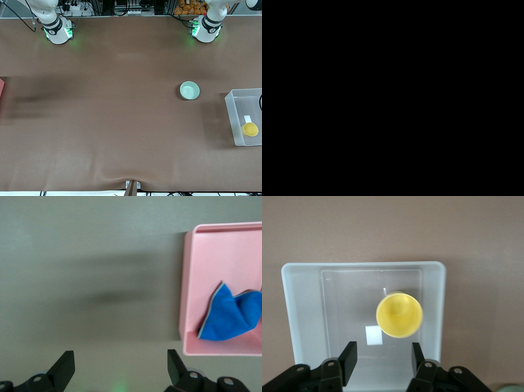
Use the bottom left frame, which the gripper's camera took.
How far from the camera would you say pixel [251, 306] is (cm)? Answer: ~41.1cm
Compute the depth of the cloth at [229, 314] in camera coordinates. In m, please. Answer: ~0.412m
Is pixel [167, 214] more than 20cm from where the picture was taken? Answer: Yes
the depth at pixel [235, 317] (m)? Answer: ~0.402m
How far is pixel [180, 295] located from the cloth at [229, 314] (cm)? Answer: ~13.4cm
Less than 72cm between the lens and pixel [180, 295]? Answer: Yes
